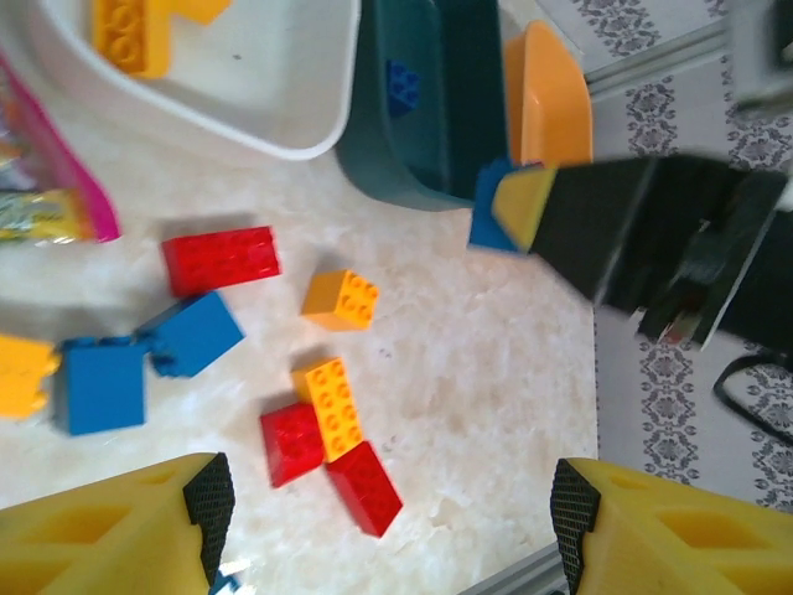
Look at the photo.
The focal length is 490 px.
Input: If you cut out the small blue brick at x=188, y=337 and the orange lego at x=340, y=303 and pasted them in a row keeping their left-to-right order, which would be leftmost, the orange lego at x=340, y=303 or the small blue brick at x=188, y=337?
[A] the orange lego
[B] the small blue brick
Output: B
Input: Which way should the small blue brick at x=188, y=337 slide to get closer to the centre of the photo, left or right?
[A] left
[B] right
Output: B
